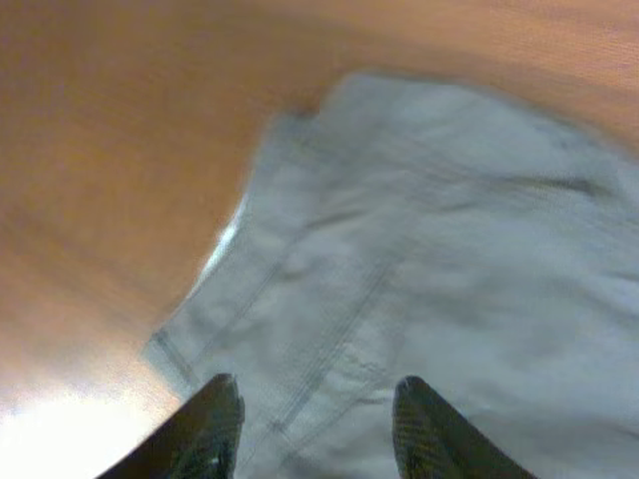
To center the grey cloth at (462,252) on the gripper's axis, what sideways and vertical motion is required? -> Right: 8.5 centimeters, down: 4.2 centimeters
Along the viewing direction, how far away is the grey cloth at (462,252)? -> 25.3 centimeters
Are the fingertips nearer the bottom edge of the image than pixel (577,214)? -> Yes
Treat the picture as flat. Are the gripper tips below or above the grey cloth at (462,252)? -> Below
